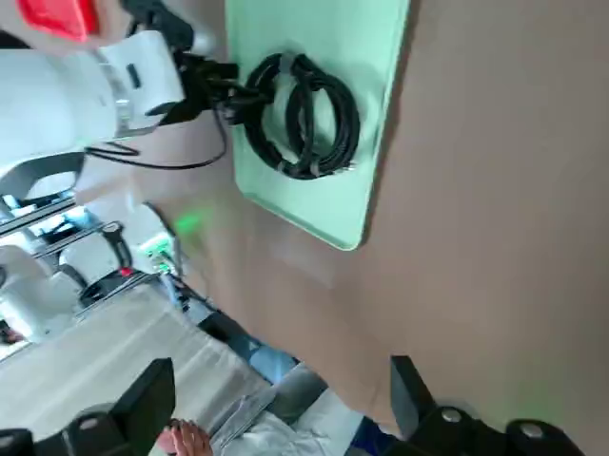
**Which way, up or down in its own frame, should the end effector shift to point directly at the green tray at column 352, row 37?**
Up.

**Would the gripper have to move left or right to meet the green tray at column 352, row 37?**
Right.

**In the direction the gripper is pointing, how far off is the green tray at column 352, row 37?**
0.300 meters.

